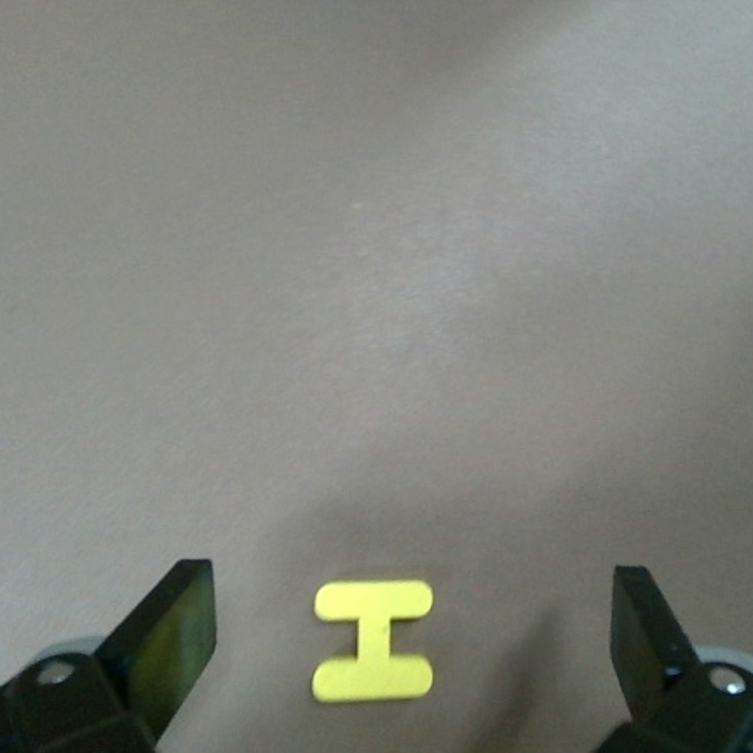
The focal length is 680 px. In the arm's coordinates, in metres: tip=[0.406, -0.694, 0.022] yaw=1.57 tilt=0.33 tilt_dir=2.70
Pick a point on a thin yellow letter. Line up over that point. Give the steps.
Thin yellow letter: pixel (375, 640)
Where the gripper would land: (408, 586)
Error right in the picture: about -0.009 m
Error up in the picture: about -0.013 m
Picture right, in the arm's axes = (cos(yaw), sin(yaw)) = (cos(1.57), sin(1.57)) = (0.001, 1.000)
Picture up, in the arm's axes = (-sin(yaw), cos(yaw)) = (-1.000, 0.001)
Move = error right * picture right + error up * picture up = -0.009 * (0.001, 1.000) + (-0.013) * (-1.000, 0.001) = (0.013, -0.009) m
Goal = tip + move = (0.406, -0.694) + (0.013, -0.009) = (0.419, -0.703) m
Distance to move = sqrt(0.013^2 + (-0.009)^2) = 0.016 m
Lined up before moving (within 0.02 m)? 0.016 < 0.02, so yes
